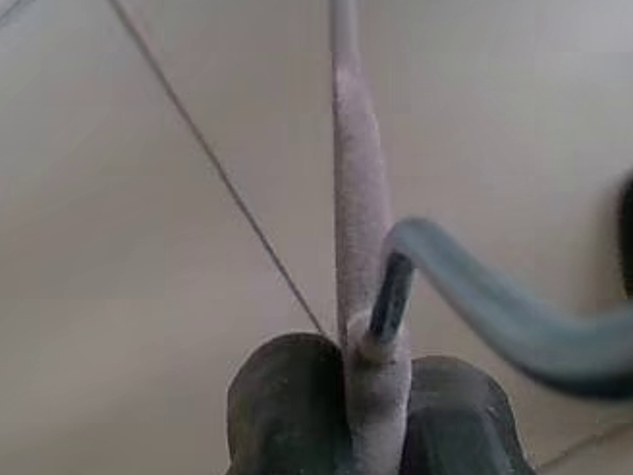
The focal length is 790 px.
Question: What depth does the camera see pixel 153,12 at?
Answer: Approximately 66.0 centimetres

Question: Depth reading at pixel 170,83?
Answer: Approximately 65.7 centimetres

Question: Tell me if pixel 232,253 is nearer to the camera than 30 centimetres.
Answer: No

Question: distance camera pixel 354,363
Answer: Approximately 8.2 centimetres

